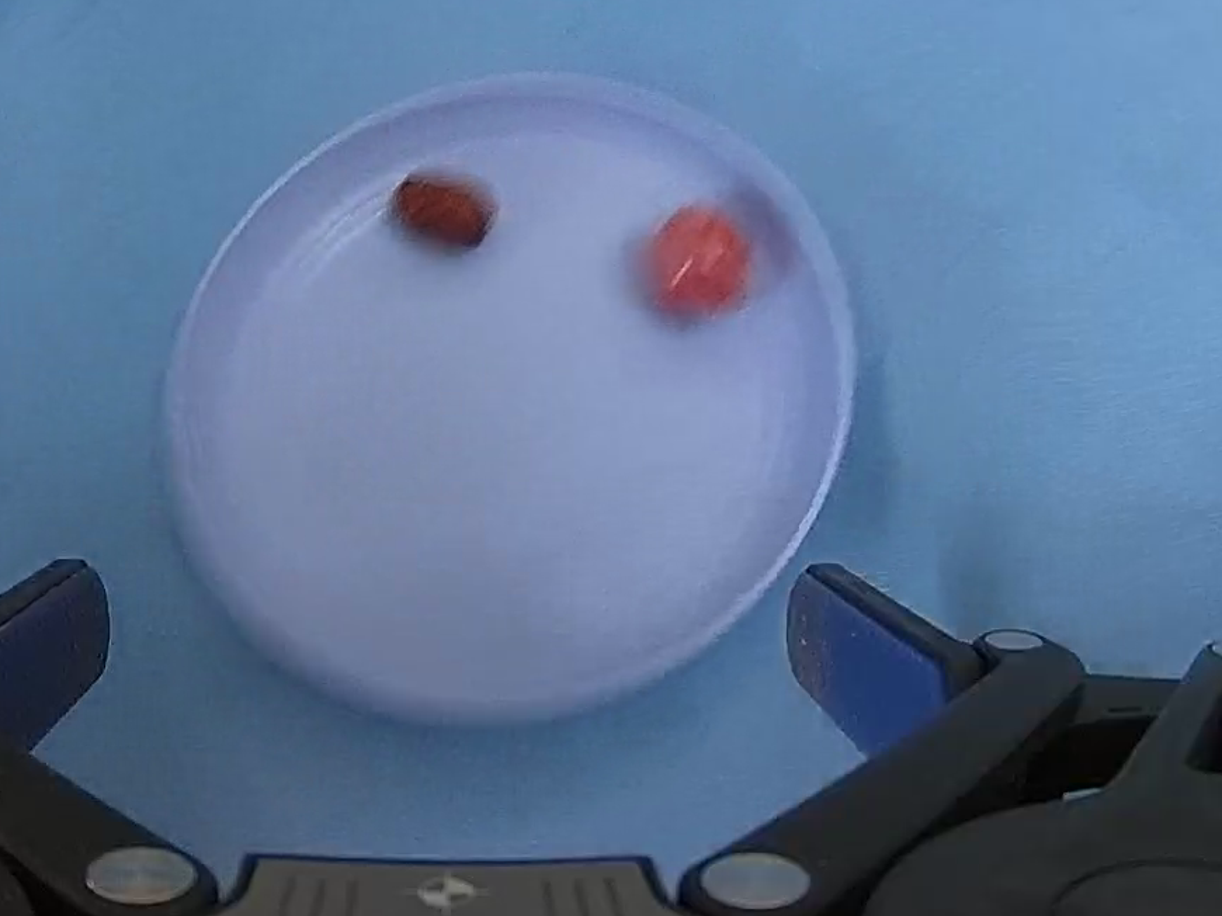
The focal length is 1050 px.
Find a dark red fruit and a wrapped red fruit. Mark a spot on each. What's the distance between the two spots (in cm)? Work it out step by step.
Dark red fruit: at (441, 210), depth ~ 32.6 cm
Wrapped red fruit: at (698, 262), depth ~ 29.1 cm
Gap across the image ~ 7.6 cm
Depth gap = 32.6 - 29.1 = 3.5 cm
Total distance = sqrt(gap across the image**2 + depth gap**2) = sqrt(7.6**2 + 3.5**2) = 8.4 cm
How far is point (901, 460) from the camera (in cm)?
27.2
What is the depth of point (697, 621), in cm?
25.1
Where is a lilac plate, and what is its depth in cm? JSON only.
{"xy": [485, 589], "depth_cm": 28.1}
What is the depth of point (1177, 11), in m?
0.314
